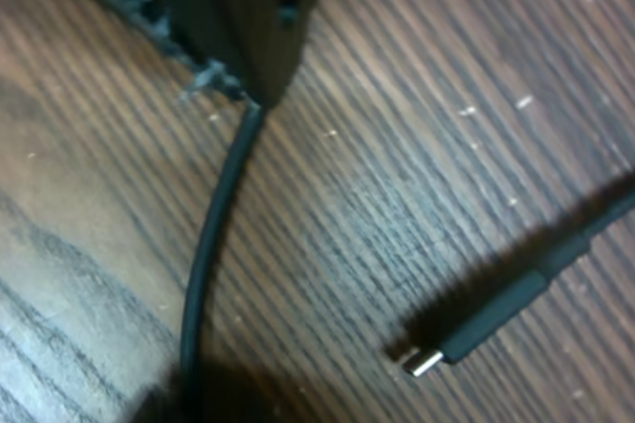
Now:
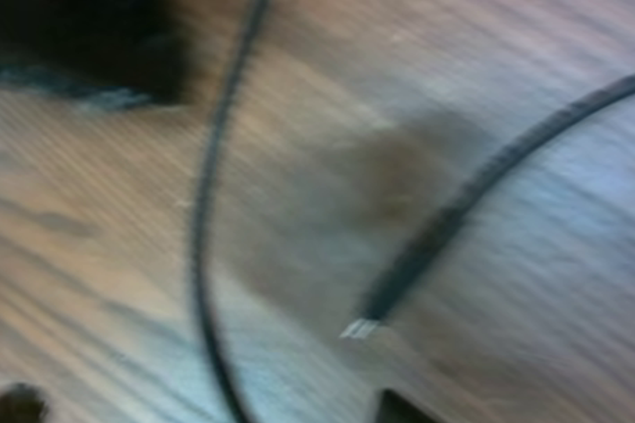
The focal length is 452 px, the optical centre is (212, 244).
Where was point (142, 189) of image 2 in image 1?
[146, 71]
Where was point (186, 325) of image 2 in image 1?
[160, 290]
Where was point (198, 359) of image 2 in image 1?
[165, 343]
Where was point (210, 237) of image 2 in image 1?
[235, 174]
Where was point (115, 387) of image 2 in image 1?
[13, 357]
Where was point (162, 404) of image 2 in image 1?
[87, 395]
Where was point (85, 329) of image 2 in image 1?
out of view
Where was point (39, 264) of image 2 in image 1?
out of view
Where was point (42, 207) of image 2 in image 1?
out of view
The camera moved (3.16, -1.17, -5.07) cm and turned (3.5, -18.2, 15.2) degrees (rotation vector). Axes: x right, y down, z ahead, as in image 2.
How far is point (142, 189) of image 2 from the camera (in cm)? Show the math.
In image 1: (146, 71)
Lens distortion: small
Without the rotation = (146, 71) rotated by (-3.5, 18.2, -15.2) degrees = (251, 107)
Parallax in x = 251 − 142 = 109 px
Pixels from centre = 251 − 212 = 39 px
Depth = (focal length × move right − pixels from centre × move ahead) / parallax = (452 × 3.16 − 39 × (-5.07)) / 109 = (1428.32 − (-197.73)) / 109 = 1626.05 / 109 = 14.9 cm
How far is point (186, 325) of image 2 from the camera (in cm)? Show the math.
In image 1: (160, 290)
Lens distortion: small
Without the rotation = (160, 290) rotated by (-3.5, 18.2, -15.2) degrees = (322, 312)
Parallax in x = 322 − 186 = 136 px
Pixels from centre = 322 − 212 = 110 px
Depth = (focal length × move right − pixels from centre × move ahead) / parallax = (452 × 3.16 − 110 × (-5.07)) / 136 = (1428.32 − (-557.7)) / 136 = 1986.02 / 136 = 14.6 cm
